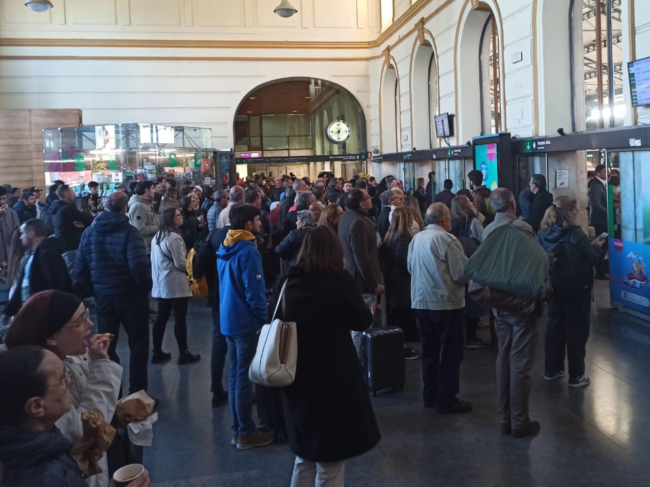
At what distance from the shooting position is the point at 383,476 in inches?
154

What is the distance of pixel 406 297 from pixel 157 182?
663cm

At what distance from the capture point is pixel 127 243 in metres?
4.92

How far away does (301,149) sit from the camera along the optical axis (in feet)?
90.5

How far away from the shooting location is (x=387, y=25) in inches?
799

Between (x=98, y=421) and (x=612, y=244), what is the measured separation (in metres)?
7.03

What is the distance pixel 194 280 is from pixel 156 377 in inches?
60.1

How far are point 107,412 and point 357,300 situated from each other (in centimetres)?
125

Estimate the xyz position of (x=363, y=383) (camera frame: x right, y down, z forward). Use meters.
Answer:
(0.18, 0.66, 3.02)

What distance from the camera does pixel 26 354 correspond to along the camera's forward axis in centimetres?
173

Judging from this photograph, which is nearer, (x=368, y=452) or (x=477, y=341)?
(x=368, y=452)

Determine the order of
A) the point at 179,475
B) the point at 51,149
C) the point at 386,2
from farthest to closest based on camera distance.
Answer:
the point at 386,2, the point at 51,149, the point at 179,475

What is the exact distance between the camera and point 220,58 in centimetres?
2086

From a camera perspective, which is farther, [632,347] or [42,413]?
[632,347]

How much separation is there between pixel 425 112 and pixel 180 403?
527 inches

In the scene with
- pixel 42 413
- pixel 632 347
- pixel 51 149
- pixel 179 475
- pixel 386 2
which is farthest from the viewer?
pixel 386 2

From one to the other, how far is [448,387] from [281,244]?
194 centimetres

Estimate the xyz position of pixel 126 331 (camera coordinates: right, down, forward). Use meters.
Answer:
(-1.53, 0.68, 4.99)

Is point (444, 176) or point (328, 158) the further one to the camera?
point (328, 158)

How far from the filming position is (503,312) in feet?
14.0

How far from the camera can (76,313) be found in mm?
2378

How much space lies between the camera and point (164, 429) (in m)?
4.81

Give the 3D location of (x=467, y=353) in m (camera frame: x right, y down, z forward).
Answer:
(1.44, 1.11, 6.39)
